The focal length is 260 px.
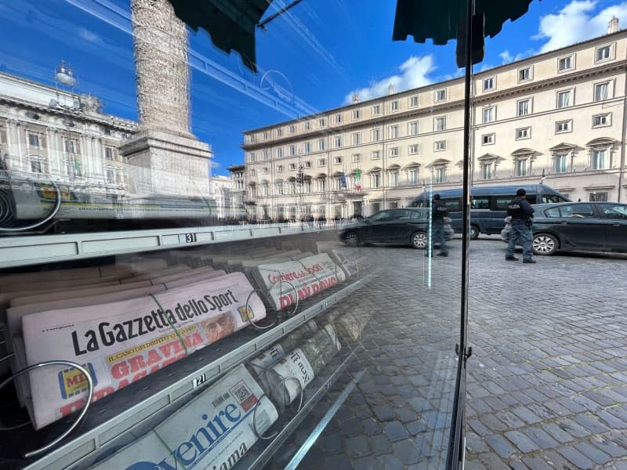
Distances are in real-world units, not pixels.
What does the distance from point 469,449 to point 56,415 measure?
1671 millimetres

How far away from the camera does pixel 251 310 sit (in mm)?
1148

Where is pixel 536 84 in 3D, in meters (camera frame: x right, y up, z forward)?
(1.82, 1.23, 2.09)

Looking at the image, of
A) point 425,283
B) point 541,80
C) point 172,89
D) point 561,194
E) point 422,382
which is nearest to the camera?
point 172,89

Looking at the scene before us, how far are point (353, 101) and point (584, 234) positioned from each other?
22.9ft

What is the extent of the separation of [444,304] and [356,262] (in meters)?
0.84

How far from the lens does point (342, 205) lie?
1.93 metres

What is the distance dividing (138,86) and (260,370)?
1323mm

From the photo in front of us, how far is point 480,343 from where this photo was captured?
232 cm

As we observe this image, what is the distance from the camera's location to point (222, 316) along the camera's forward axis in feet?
3.38

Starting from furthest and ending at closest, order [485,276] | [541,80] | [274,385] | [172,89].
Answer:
[485,276], [541,80], [274,385], [172,89]

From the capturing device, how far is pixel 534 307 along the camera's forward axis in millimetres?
3117

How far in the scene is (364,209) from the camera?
1957 millimetres

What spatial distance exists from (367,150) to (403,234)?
3.46 ft

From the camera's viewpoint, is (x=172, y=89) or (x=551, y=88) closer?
(x=172, y=89)

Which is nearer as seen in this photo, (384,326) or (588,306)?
(384,326)

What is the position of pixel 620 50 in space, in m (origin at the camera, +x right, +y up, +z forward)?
(9.85, 5.92, 8.23)

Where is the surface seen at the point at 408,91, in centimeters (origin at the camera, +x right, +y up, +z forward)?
(60, 90, 161)

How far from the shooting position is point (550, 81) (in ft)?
7.31

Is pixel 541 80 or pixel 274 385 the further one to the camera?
pixel 541 80

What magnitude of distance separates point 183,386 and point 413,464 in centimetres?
114

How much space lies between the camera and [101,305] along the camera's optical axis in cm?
74

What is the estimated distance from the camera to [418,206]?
196 centimetres
